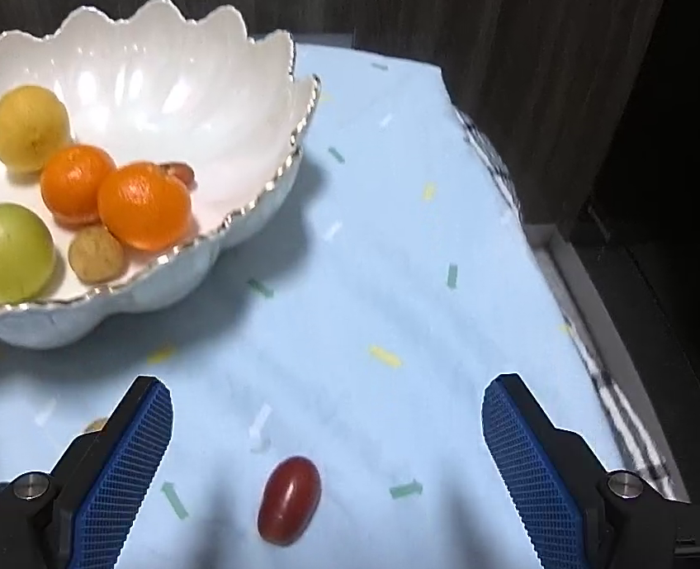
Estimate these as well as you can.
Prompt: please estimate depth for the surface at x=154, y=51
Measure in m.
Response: roughly 0.311 m

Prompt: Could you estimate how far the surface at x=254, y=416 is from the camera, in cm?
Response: roughly 19.6 cm

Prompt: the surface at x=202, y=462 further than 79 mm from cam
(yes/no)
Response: yes

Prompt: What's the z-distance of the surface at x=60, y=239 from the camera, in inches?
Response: roughly 9.5 in

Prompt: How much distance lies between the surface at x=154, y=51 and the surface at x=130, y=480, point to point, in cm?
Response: roughly 31.3 cm

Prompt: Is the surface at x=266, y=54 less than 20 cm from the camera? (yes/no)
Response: no

